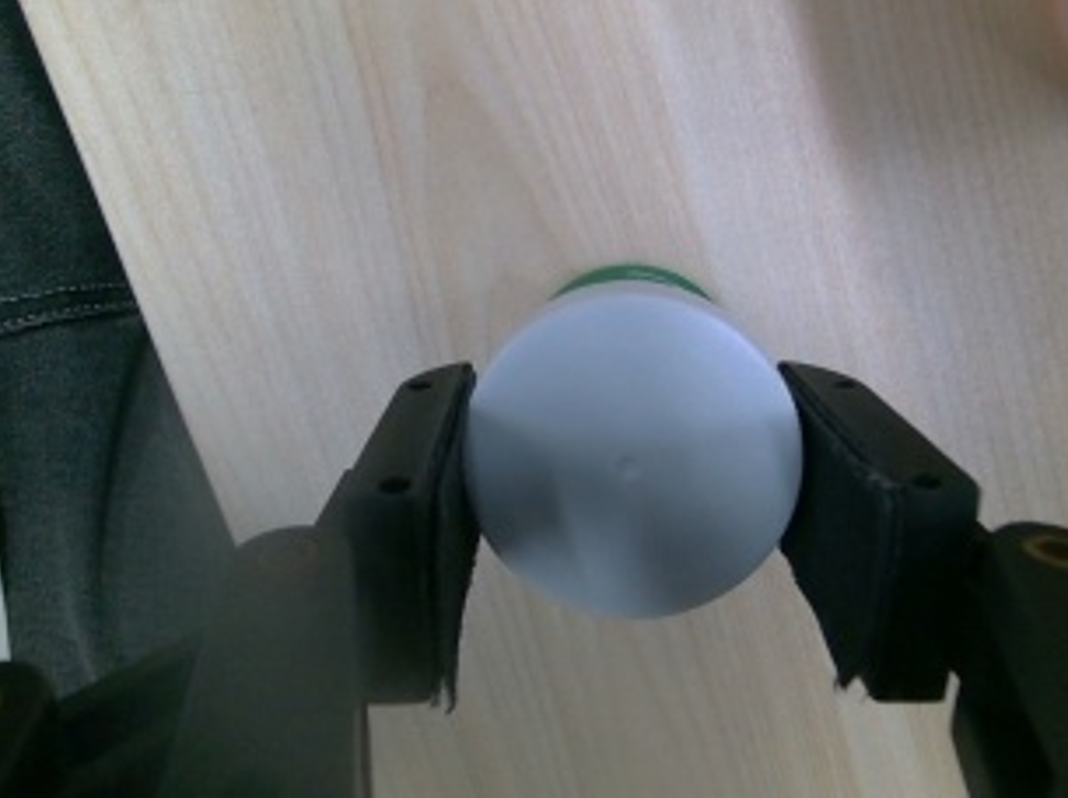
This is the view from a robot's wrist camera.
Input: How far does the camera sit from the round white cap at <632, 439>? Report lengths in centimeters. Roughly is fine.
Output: Looks like 9 cm.
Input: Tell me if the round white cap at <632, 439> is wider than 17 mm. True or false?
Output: True.
